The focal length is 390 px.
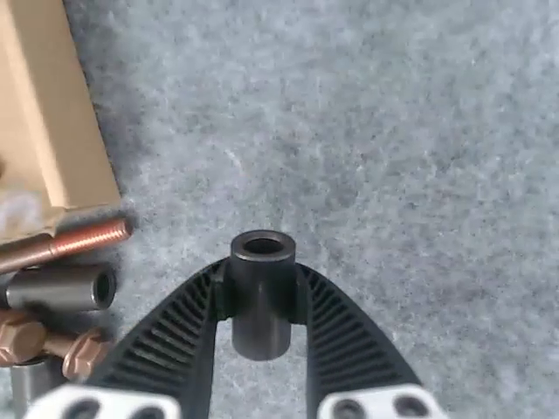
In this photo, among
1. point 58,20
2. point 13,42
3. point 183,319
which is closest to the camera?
point 183,319

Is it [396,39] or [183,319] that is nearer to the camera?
[183,319]

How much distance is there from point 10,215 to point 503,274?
177mm

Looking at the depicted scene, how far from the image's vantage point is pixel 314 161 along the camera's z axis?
15.8 centimetres

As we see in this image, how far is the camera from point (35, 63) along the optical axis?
12.6 cm

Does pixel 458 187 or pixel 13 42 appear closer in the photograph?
pixel 13 42

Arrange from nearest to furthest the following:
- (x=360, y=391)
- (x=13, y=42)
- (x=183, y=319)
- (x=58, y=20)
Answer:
(x=360, y=391)
(x=183, y=319)
(x=13, y=42)
(x=58, y=20)

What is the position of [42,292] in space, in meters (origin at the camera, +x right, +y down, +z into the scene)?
(-0.094, 0.032, 0.151)

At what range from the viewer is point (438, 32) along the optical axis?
0.154 meters

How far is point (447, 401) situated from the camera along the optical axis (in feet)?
0.524

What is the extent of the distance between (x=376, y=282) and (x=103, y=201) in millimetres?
110

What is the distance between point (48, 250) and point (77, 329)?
3.6 centimetres

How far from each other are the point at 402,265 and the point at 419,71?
7.7 cm

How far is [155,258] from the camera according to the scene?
0.542 feet

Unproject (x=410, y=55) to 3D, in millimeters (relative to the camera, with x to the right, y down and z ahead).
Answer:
(48, -61, 155)

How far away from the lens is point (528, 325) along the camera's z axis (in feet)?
0.514

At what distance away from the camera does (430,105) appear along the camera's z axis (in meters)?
0.155

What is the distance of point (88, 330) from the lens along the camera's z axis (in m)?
0.159

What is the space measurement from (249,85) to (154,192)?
5.9cm

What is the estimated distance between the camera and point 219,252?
0.535 feet

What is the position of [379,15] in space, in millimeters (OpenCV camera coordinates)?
(36, -77, 155)

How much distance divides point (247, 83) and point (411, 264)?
3.87 inches

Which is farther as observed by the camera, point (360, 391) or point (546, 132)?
point (546, 132)
